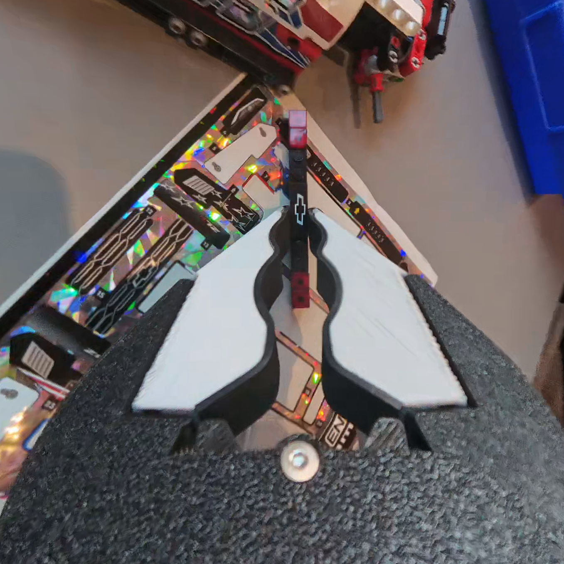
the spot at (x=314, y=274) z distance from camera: 0.160 m.
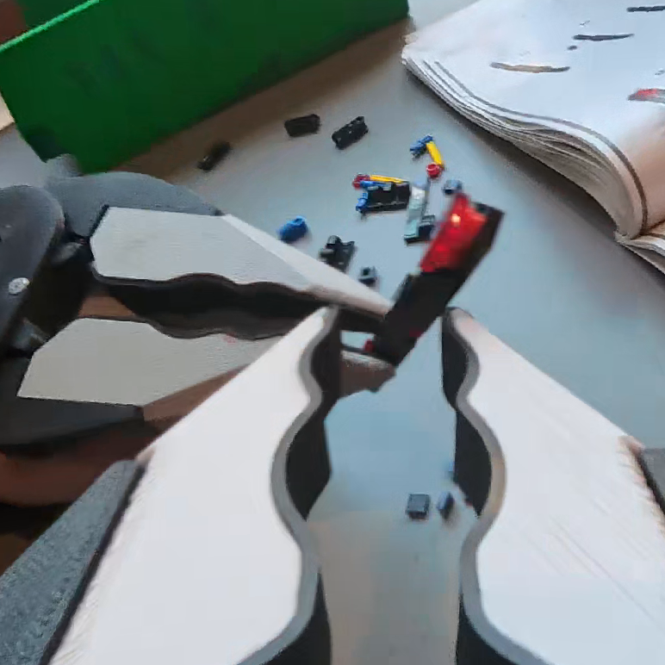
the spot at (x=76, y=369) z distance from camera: 0.194 m.
